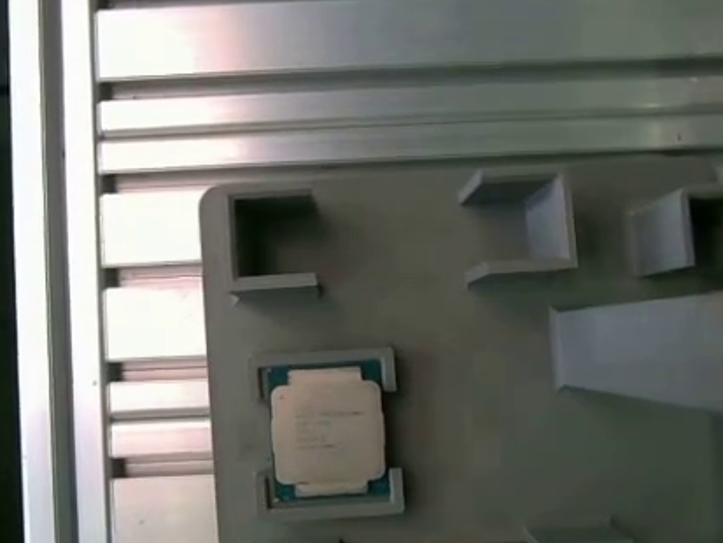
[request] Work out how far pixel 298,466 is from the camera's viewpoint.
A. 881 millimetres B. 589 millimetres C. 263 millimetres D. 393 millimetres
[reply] C
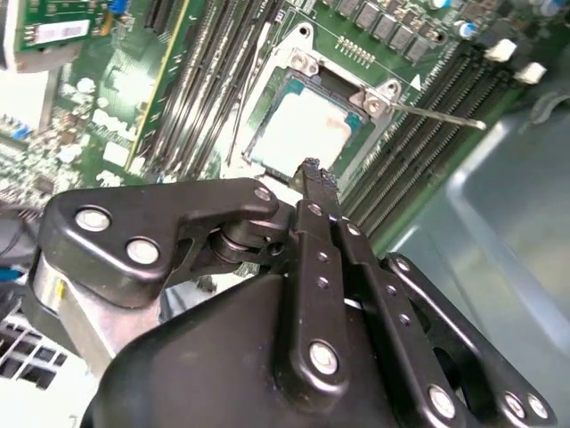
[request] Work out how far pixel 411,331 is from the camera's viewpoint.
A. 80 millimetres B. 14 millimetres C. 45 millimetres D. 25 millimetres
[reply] A
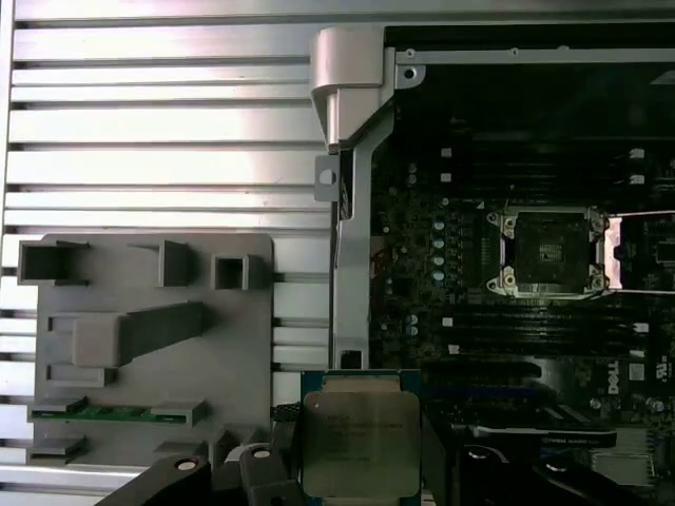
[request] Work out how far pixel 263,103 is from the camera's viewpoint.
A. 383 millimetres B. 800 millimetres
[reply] A
